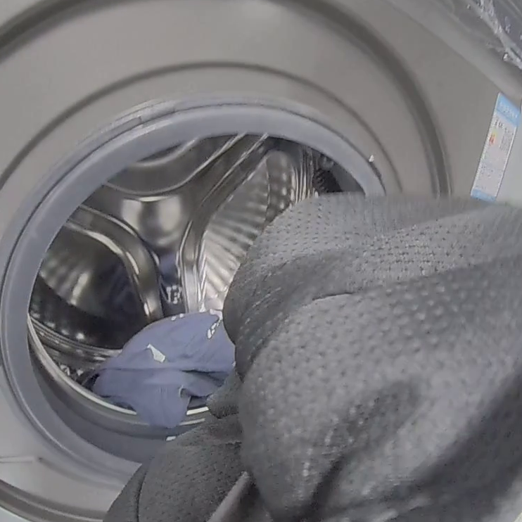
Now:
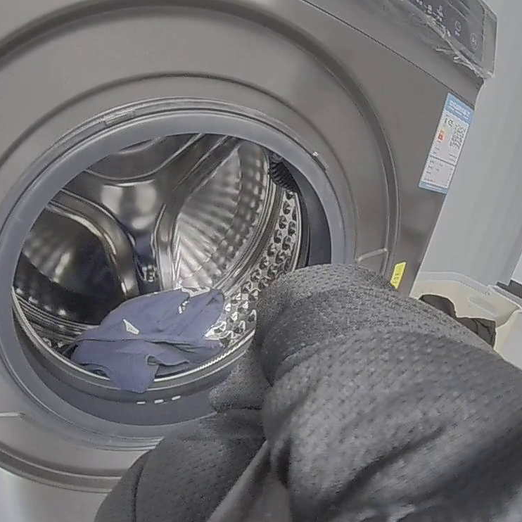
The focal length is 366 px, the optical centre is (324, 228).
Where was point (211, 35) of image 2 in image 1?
[259, 20]
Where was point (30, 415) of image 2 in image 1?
[49, 458]
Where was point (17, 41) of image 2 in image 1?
[33, 19]
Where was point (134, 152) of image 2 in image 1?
[159, 163]
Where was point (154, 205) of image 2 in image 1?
[178, 221]
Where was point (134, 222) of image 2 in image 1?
[158, 239]
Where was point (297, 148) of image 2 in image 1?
[351, 151]
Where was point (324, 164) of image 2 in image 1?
[379, 170]
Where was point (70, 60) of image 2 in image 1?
[97, 44]
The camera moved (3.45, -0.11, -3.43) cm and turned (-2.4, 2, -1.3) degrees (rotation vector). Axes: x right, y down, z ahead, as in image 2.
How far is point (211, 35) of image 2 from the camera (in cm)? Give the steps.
Match in image 1: (259, 20)
Lens distortion: too large to triangulate
Depth by eye ≈ 22.5 cm
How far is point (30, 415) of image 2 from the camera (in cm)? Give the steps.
Match in image 1: (49, 458)
Lens distortion: too large to triangulate
Depth by eye ≈ 22.8 cm
